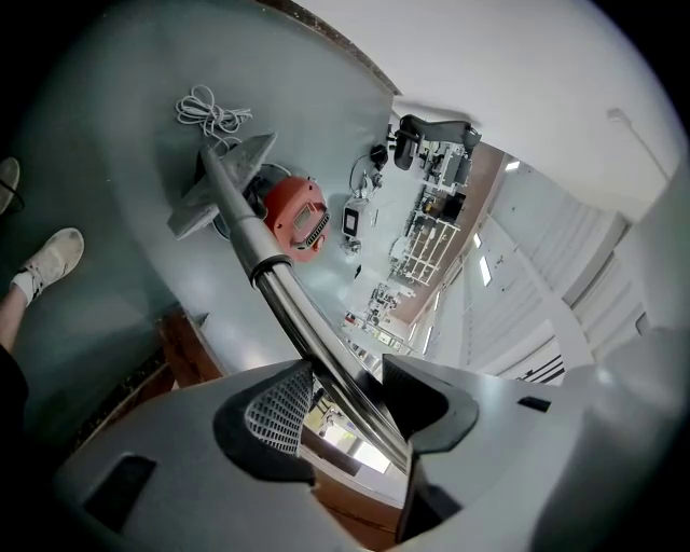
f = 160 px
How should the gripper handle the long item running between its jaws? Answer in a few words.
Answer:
Grip firmly around the shaft
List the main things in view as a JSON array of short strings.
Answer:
["metal tube", "grey floor head", "red rounded machine", "coiled pale cable", "person's shoes", "gripper jaws"]
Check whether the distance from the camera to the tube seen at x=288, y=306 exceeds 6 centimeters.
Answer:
yes
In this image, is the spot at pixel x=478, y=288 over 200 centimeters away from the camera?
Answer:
yes
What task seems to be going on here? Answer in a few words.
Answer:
Probably vacuuming the floor
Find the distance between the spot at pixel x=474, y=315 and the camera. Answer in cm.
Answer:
approximately 315 centimeters
